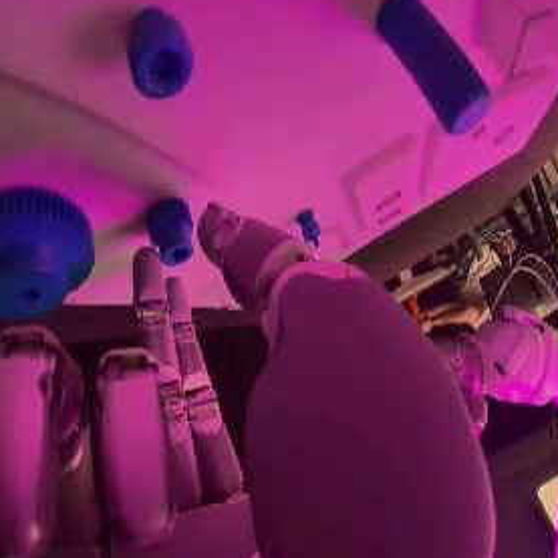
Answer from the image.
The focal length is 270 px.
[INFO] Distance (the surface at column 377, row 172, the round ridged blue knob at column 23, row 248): 0.18 m.
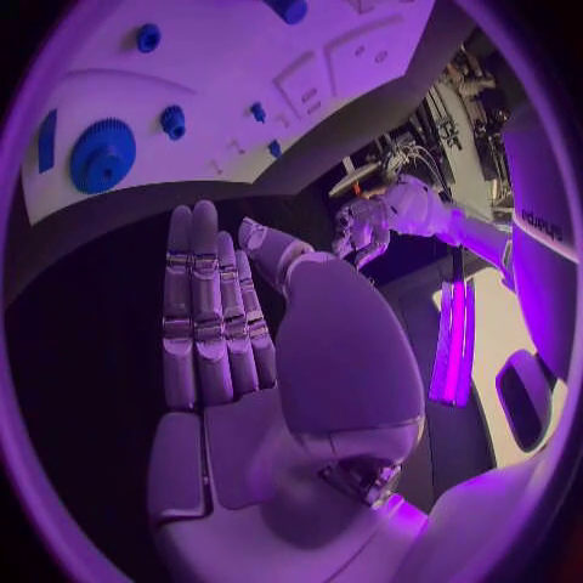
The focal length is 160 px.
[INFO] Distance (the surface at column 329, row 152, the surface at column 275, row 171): 0.20 m.
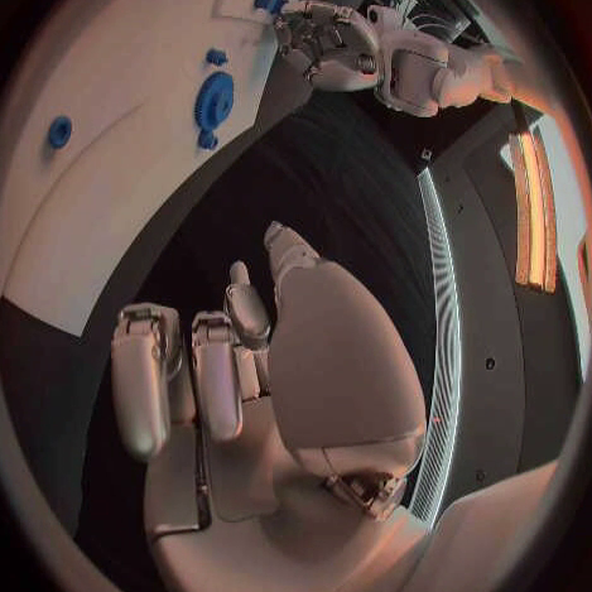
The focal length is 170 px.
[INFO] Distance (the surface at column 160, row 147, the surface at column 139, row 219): 0.07 m.
